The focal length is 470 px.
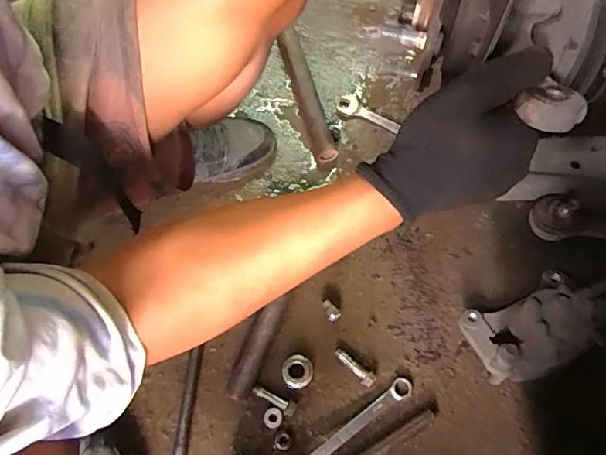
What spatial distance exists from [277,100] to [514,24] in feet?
1.60

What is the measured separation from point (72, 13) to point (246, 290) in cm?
26.3

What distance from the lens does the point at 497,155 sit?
1.003ft

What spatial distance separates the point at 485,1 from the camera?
0.36 m

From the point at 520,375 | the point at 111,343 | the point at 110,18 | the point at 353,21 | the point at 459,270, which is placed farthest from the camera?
the point at 353,21

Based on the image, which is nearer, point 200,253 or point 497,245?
point 200,253

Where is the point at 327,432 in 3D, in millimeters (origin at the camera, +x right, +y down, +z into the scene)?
(31, 261, 604)

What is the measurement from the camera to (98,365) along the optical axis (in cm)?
28.4

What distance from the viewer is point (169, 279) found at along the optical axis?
0.31 meters

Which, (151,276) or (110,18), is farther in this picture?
(110,18)

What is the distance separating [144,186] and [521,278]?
51.5 centimetres

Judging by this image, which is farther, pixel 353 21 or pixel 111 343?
pixel 353 21

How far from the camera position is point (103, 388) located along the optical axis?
0.928ft

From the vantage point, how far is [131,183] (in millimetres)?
457

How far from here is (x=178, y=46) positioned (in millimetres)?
373

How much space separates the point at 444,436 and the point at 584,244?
0.33 meters

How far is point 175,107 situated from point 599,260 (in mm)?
600

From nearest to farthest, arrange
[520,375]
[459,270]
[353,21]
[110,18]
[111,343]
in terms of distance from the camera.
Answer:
[111,343]
[110,18]
[520,375]
[459,270]
[353,21]

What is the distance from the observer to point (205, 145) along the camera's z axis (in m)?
0.69

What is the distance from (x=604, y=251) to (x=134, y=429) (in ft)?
2.22

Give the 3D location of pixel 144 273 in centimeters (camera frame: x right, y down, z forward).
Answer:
(-10.6, 3.1, 31.7)

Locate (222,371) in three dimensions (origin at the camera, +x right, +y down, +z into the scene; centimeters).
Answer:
(-10.7, 19.0, 62.6)

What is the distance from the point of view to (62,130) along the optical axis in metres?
0.37
